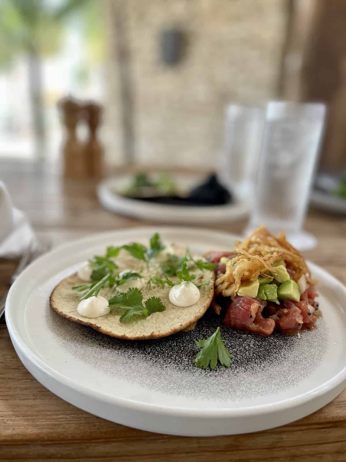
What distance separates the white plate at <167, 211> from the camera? 75.0 cm
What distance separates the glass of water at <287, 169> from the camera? 66.9 cm
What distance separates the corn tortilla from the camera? 47.1 cm
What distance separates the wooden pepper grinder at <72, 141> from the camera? 101.3 cm
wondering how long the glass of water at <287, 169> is 16.7 cm
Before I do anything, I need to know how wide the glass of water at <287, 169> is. 7.1 cm
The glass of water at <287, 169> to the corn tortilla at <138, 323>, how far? 31.4 cm
